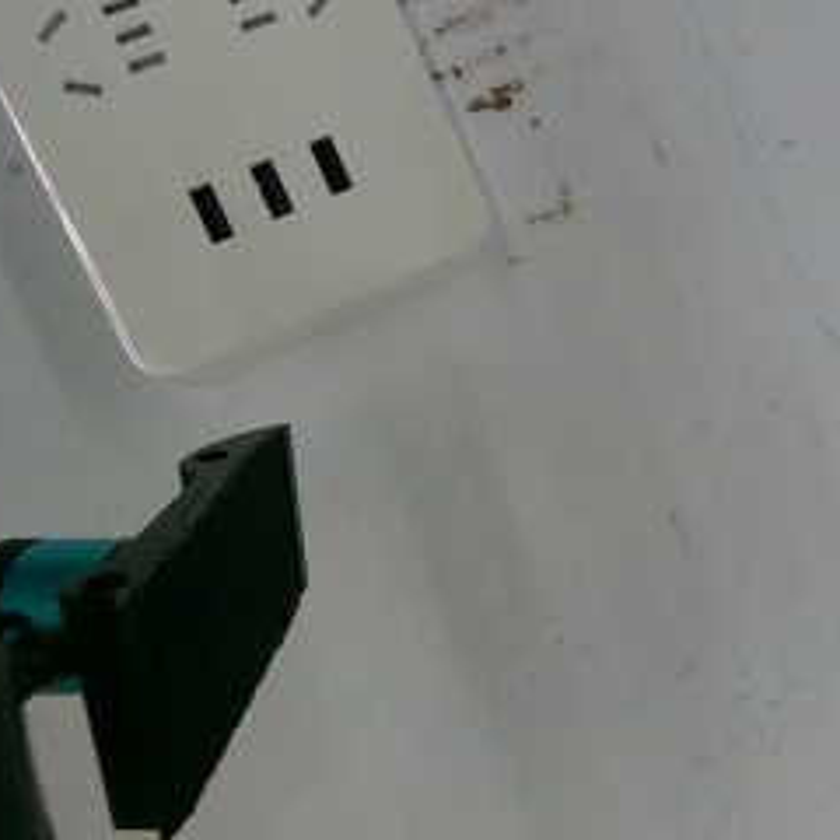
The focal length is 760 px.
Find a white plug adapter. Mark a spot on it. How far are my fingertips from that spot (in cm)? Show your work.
Where the fingertips would meet: pixel (580, 463), depth ≈ 11.2 cm
White plug adapter: pixel (236, 127), depth ≈ 16.4 cm
Forward = object depth − fingertip depth = 16.4 − 11.2 = 5.2 cm
Right of the fingertips ≈ -7.0 cm
Down from the fingertips ≈ -7.0 cm
Straight-line distance = √(forward² + right² + down²) = √(5.2² + (-7.0)² + (-7.0)²) = 11.2 cm
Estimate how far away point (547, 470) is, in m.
0.206
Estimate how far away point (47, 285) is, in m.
0.184
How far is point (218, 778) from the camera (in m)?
0.194
